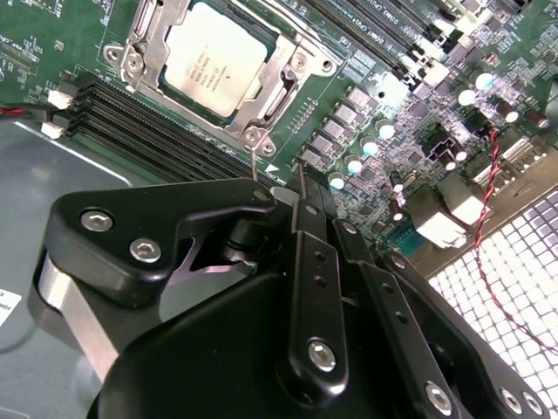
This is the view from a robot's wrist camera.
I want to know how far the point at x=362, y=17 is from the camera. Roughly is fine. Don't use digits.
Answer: One hundred fifty-five millimetres.
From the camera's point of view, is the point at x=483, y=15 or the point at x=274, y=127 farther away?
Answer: The point at x=274, y=127.
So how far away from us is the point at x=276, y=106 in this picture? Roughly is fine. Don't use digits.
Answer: One hundred eighty millimetres.
